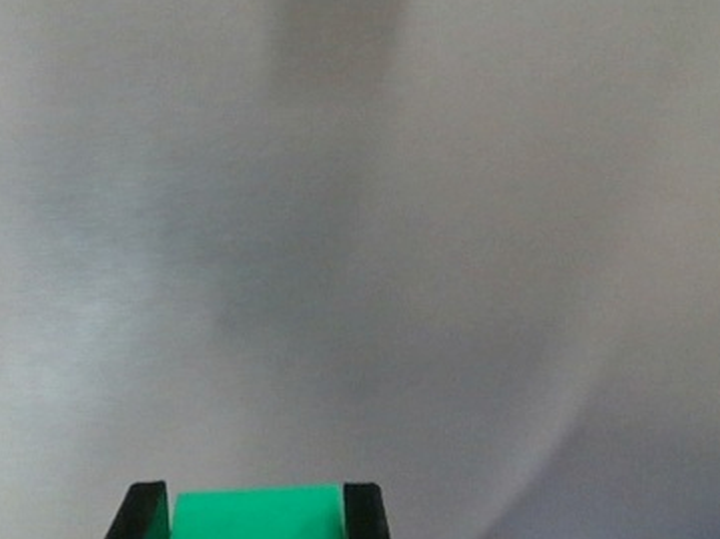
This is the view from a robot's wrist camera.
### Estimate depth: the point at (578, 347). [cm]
It's roughly 34.3cm from the lens.

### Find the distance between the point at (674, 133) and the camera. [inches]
The point at (674, 133) sits about 11.5in away.

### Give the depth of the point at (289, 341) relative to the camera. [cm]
Its depth is about 31.5cm.

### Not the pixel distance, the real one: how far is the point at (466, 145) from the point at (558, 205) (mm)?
They're about 48mm apart.

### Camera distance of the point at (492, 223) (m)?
About 0.300m from the camera.

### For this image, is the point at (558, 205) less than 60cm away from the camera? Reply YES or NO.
YES.

